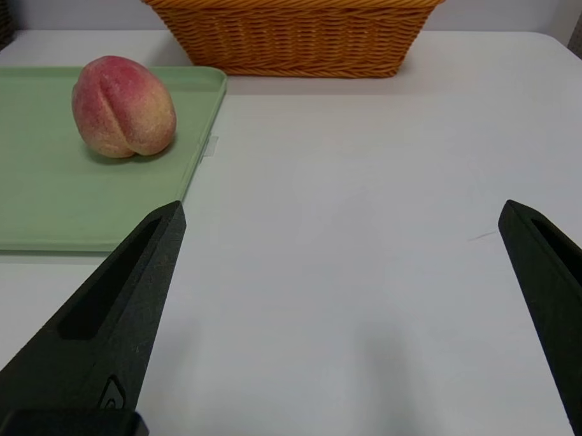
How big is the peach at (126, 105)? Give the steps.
Physical size ≈ 6.9 cm
Endpoints: (73, 110), (171, 101)
Size in the image = √((171 − 73)² + (110 − 101)²) = 98 px
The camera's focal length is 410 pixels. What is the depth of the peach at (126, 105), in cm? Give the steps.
Distance = focal length × physical size ÷ size in the image = 410 × 6.9 ÷ 98 = 28.9 cm
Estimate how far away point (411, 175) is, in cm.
31.7
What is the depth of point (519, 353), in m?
0.206
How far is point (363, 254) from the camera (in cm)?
25.6
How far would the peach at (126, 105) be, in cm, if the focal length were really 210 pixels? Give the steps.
Distance = focal length × physical size ÷ size in the image = 210 × 6.9 ÷ 98 = 14.8 cm
